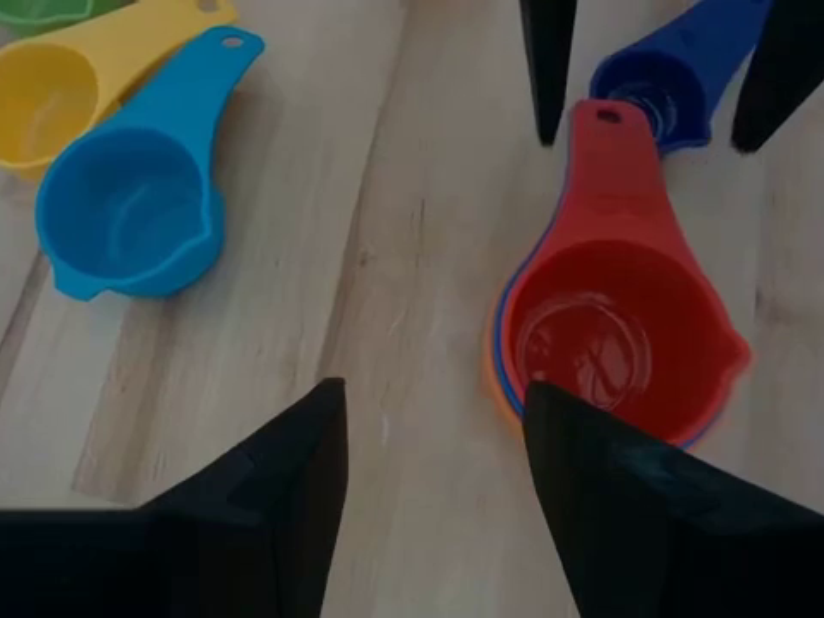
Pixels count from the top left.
Measured sideways from the fingers, the position of the light blue cup located at column 129, row 199 is 14 centimetres left.
Along the gripper's pointing direction, the light blue cup located at column 129, row 199 lies ahead of the fingertips by 17 centimetres.
